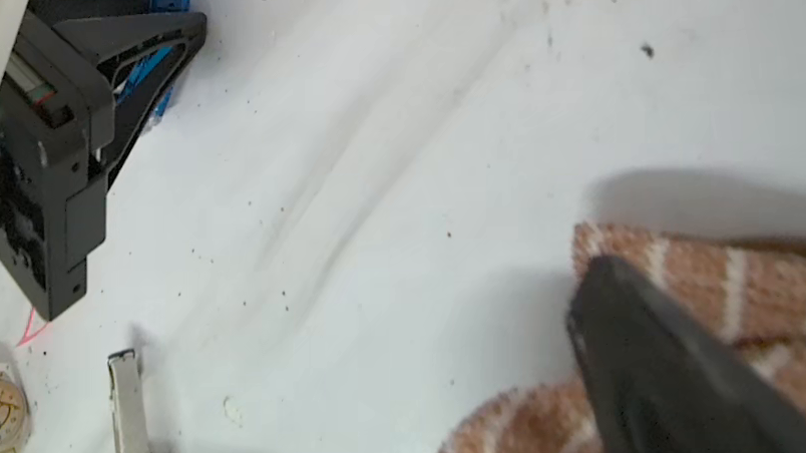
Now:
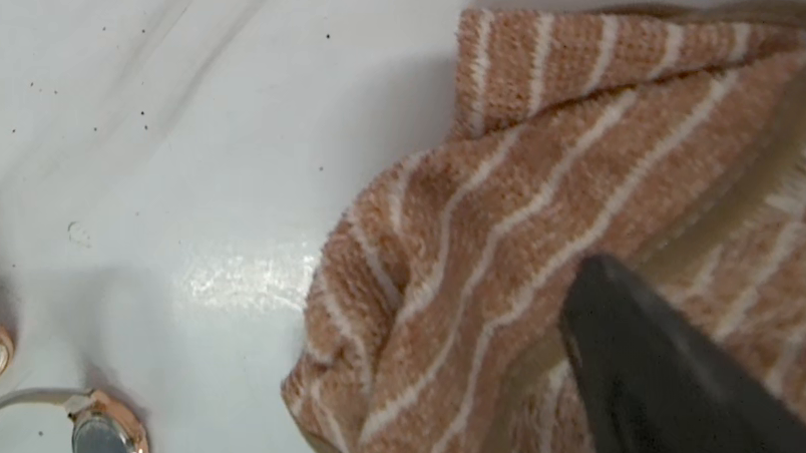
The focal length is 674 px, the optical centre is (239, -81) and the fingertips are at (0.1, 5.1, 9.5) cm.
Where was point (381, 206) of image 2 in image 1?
[476, 443]
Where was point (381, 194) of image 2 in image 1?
[477, 429]
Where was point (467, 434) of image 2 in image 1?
out of view
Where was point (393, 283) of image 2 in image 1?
out of view
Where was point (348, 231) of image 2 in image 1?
out of view
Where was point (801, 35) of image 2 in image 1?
out of view
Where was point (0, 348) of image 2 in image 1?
out of view
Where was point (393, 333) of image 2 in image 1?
out of view
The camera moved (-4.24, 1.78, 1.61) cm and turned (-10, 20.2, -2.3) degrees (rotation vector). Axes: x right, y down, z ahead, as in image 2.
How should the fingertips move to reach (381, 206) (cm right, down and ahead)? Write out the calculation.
Match in image 1: (476, 443)
Lens distortion: small
Without the rotation = (476, 443) rotated by (10, -20.2, 2.3) degrees = (202, 259)
Shift in x = 202 − 381 = -179 px
Pixels from centre = 202 − 239 = -37 px
Depth = (focal length × move right − pixels from centre × move ahead) / shift = (674 × (-4.24) − (-37) × 1.61) / (-179) = (-2857.76 − (-59.57)) / (-179) = -2798.19 / (-179) = 15.6 cm
Right of the camera ≈ 3.3 cm
Down from the camera ≈ 6.2 cm
From the fingertips = (right, down, depth) − fingertips = (3.3, 6.2, 15.6) − (0.1, 5.1, 9.5) = (3.2, 1.1, 6.1) cm
Between the fingers? no
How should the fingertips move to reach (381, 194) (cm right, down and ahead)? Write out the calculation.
Match in image 1: (477, 429)
Lens distortion: small
Without the rotation = (477, 429) rotated by (10, -20.2, 2.3) degrees = (204, 248)
Shift in x = 204 − 381 = -177 px
Pixels from centre = 204 − 239 = -35 px
Depth = (focal length × move right − pixels from centre × move ahead) / shift = (674 × (-4.24) − (-35) × 1.61) / (-177) = (-2857.76 − (-56.35)) / (-177) = -2801.41 / (-177) = 15.8 cm
Right of the camera ≈ 3.3 cm
Down from the camera ≈ 6.0 cm
From the fingertips = (right, down, depth) − fingertips = (3.3, 6.0, 15.8) − (0.1, 5.1, 9.5) = (3.2, 0.9, 6.3) cm
Between the fingers? no
